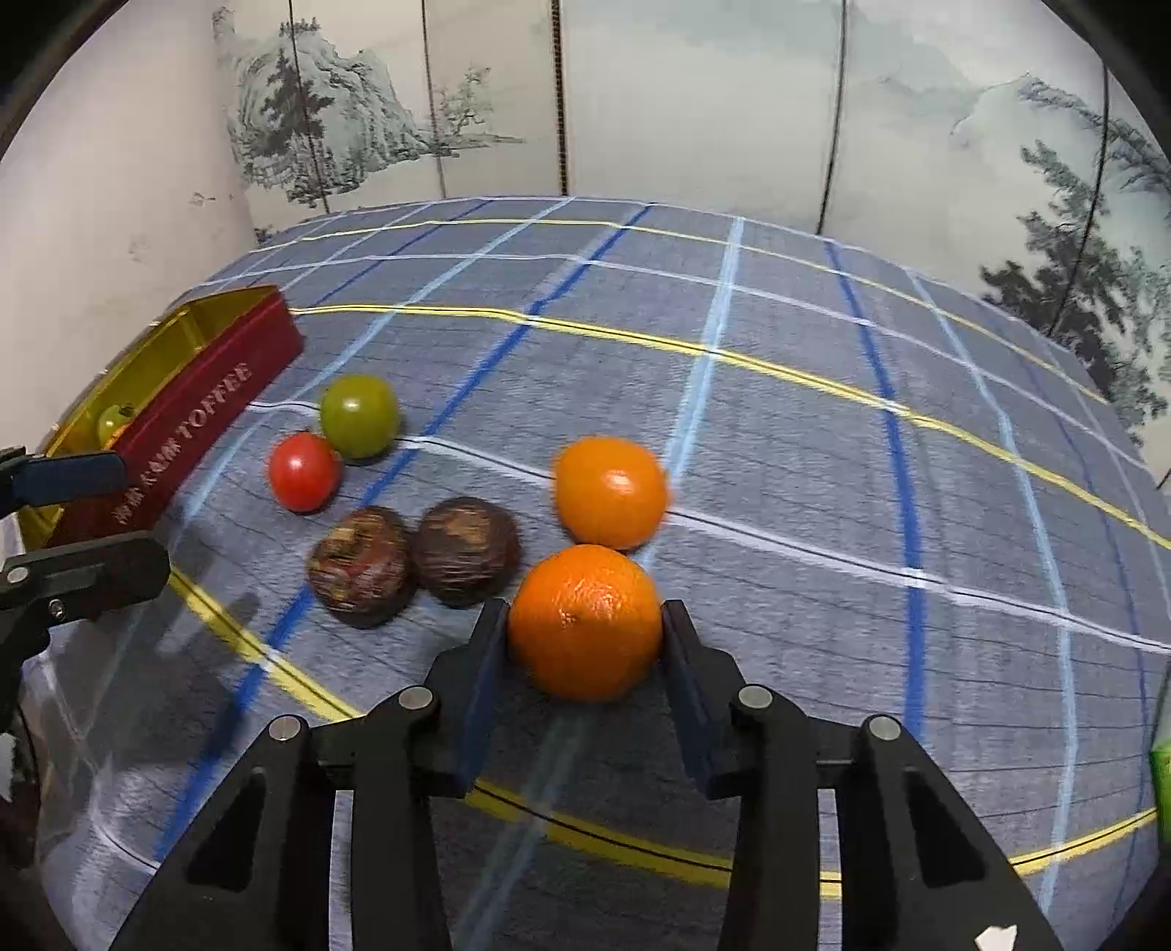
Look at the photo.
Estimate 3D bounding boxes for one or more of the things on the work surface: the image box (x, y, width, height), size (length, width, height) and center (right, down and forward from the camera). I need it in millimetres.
dark brown round fruit: [307, 506, 107, 122], [36, 29, 24], [-67, 31, 128] mm

